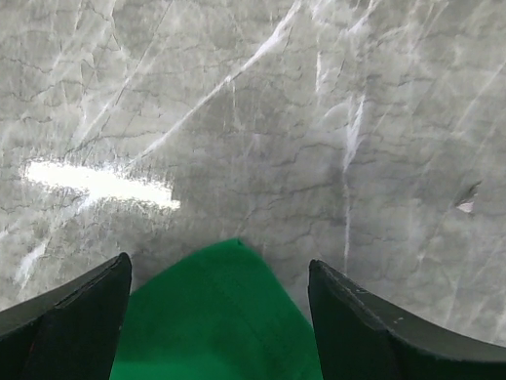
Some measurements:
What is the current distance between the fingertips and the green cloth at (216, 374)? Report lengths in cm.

5.0 centimetres, roughly.

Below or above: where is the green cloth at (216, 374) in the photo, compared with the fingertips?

In the photo, the green cloth at (216, 374) is below the fingertips.

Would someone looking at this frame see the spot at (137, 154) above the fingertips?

Yes.

